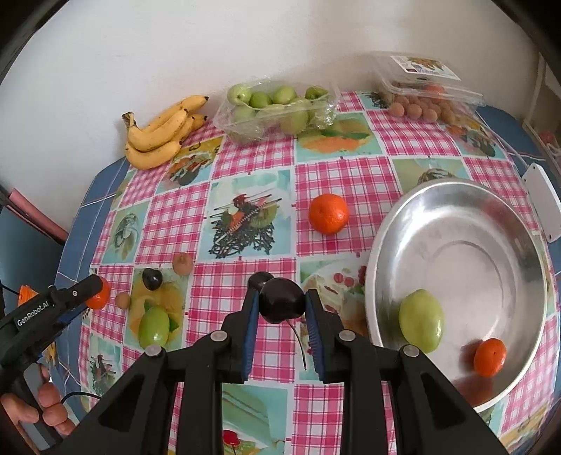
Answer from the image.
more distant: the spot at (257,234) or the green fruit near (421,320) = The spot at (257,234).
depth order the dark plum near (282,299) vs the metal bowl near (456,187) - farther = The metal bowl.
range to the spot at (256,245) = 23.2 cm.
